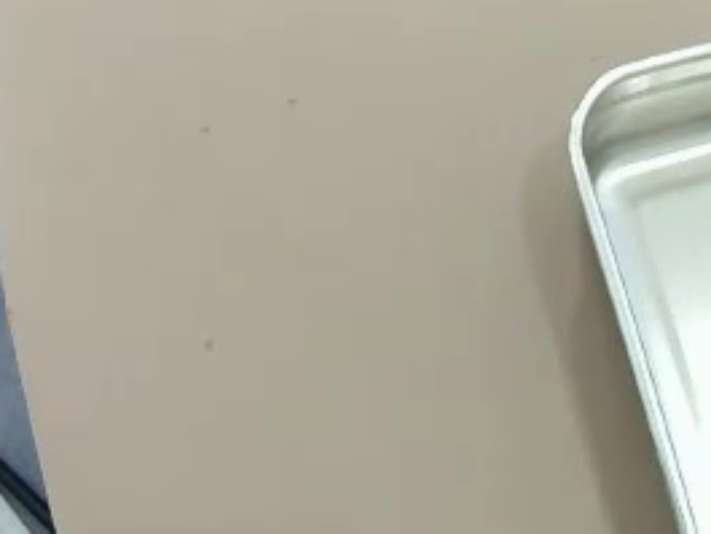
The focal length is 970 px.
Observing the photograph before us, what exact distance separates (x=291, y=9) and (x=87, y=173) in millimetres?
105

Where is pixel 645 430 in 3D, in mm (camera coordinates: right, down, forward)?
(101, 55, 323)

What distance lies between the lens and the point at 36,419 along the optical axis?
1.169 ft

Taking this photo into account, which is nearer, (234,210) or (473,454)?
(473,454)

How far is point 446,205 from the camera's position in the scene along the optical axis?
0.355 meters

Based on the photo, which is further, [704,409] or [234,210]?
[234,210]

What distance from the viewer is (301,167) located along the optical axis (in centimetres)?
36.8

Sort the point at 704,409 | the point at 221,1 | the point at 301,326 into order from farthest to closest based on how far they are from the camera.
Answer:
the point at 221,1 → the point at 301,326 → the point at 704,409

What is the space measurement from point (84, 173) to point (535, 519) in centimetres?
21.9

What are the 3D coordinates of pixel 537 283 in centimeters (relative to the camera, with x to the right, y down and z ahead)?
(6.5, 0.5, 34.3)

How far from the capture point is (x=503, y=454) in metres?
0.328

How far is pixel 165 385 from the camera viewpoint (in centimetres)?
35.3

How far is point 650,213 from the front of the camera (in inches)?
13.53

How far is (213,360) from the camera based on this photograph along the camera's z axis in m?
0.352

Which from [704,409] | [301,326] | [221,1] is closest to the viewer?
[704,409]

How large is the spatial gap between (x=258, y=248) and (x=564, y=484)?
0.460 ft

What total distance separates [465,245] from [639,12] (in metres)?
0.119

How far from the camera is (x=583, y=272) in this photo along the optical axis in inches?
13.45

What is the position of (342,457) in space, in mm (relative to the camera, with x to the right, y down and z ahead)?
(-5, 66, 336)

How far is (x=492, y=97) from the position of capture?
364mm

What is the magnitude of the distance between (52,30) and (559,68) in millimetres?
213

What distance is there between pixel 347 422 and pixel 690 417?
0.397 feet

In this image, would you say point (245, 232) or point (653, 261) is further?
point (245, 232)
